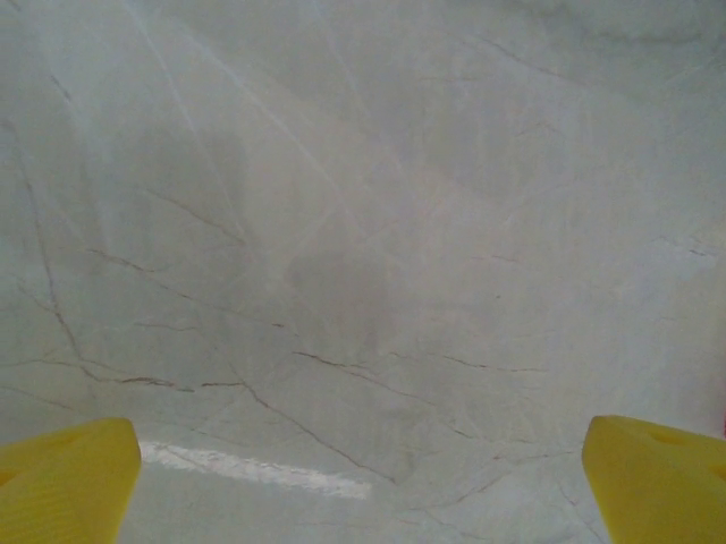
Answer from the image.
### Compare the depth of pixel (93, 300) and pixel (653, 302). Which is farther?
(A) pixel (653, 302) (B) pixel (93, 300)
A

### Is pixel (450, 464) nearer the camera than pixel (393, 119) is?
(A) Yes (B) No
B

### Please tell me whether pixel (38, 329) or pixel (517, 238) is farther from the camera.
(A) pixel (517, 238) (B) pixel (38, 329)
A

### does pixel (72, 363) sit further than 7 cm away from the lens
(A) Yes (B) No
A

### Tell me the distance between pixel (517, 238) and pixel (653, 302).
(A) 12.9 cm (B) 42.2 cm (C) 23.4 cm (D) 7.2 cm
D

